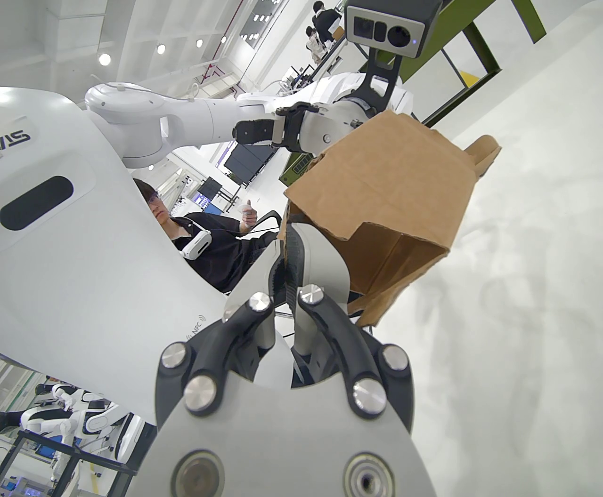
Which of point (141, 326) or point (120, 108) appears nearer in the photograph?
point (141, 326)

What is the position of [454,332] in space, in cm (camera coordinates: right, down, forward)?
(20.1, 11.4, 26.3)

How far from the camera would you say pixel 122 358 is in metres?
0.259

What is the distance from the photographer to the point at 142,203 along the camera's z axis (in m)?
0.311

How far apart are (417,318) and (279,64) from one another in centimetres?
710.5

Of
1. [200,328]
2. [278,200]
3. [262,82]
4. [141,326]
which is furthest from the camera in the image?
[262,82]

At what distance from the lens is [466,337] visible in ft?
0.821

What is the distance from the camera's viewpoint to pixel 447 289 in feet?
0.982

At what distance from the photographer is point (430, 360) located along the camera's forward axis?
0.270 meters

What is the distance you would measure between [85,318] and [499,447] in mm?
421

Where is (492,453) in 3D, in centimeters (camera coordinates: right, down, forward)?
(18.4, 19.4, 17.7)

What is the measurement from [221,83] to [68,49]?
11.992 feet

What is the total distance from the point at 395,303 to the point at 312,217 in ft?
1.001

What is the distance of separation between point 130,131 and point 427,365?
558 millimetres

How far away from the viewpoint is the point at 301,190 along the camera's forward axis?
0.422ft

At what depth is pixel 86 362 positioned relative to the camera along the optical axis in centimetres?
24.0

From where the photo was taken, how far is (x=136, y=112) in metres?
0.350

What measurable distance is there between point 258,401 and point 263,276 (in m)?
0.055

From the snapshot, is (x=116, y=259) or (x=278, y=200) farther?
(x=278, y=200)

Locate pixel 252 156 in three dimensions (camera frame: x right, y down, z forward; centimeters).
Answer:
(-72.2, -155.9, 423.6)

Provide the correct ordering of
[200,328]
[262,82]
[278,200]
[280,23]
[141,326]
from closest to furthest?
1. [141,326]
2. [200,328]
3. [278,200]
4. [280,23]
5. [262,82]

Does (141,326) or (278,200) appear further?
(278,200)

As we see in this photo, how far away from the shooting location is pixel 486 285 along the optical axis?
26.1cm
